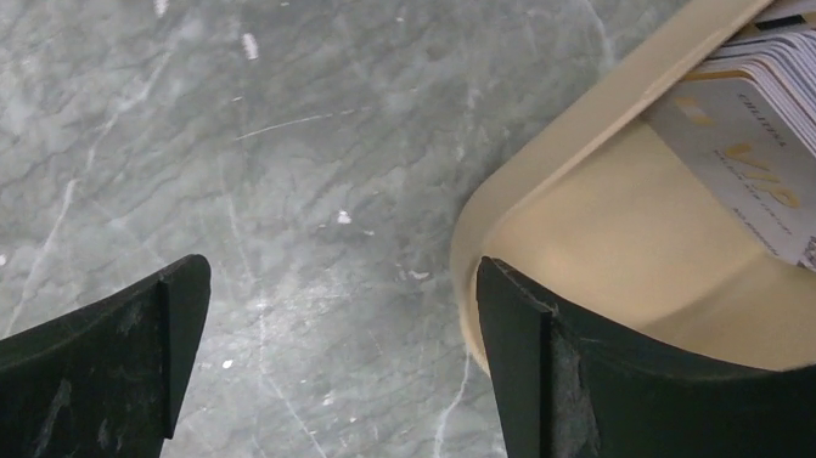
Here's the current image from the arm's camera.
[request] Can you tell me the distance from the gripper's fingers to the shallow beige tray at pixel x=594, y=213? Give it in metres.
[reply] 0.096
